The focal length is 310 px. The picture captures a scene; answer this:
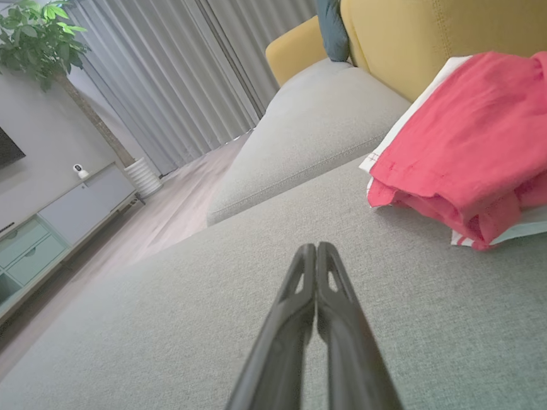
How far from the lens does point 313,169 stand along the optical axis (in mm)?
659

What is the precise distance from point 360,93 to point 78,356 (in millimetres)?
850

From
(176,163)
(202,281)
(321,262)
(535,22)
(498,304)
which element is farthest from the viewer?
(176,163)

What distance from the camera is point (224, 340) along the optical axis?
257 mm

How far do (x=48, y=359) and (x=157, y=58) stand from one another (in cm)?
395.7

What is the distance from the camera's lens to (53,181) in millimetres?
2956

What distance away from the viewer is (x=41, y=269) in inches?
86.27

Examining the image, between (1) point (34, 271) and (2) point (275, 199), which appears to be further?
(1) point (34, 271)

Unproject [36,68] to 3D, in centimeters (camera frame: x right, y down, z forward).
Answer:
(-214.2, -124.0, 312.3)

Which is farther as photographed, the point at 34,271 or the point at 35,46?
the point at 35,46

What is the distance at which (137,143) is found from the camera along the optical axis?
4182 mm

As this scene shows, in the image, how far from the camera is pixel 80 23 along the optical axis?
3.71 m

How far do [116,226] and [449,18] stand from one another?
10.617ft

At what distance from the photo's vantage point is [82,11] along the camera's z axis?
3.66m

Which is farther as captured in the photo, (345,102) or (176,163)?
(176,163)

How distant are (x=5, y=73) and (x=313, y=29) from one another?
2716 millimetres

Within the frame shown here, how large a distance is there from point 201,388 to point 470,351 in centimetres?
18.7

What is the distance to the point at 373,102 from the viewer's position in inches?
29.61

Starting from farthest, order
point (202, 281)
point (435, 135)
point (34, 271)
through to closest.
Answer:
point (34, 271)
point (202, 281)
point (435, 135)

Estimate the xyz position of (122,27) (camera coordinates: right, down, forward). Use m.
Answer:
(-1.621, -1.922, 3.683)

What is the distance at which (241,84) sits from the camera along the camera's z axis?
148.17 inches

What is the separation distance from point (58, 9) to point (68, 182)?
161.2 centimetres

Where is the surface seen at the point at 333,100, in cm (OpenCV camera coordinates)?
(18.2, -31.6, 95.0)
